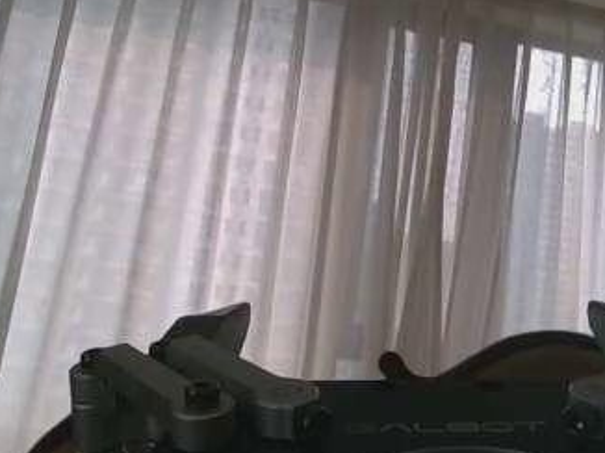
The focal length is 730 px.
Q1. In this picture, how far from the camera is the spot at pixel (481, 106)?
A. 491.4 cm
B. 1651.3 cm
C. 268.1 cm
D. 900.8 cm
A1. C.

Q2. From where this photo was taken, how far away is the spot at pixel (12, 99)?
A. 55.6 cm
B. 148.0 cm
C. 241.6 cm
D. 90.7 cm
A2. C.

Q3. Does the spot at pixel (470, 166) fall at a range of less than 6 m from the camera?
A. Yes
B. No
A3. A.

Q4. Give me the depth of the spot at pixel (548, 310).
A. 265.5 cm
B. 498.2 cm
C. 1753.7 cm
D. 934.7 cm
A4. A.

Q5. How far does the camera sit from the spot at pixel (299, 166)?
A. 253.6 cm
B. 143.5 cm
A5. A.

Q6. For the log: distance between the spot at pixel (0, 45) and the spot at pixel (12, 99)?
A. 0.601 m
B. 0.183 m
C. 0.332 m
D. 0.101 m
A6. B.

